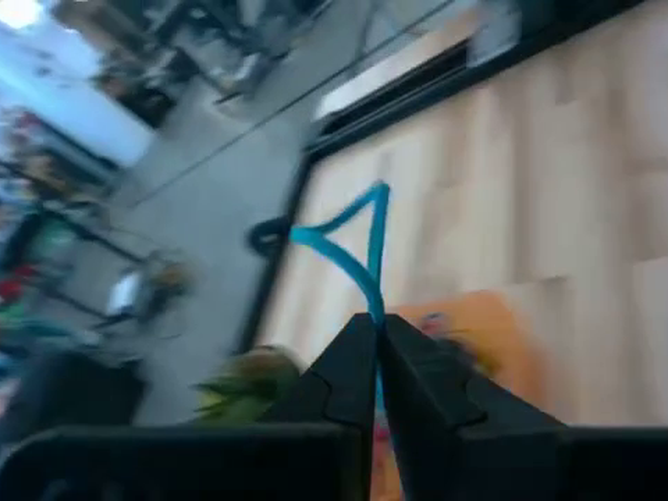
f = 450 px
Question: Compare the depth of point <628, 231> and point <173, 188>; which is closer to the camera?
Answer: point <628, 231>

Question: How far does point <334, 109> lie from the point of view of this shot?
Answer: approximately 0.73 meters

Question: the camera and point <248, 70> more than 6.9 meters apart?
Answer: no

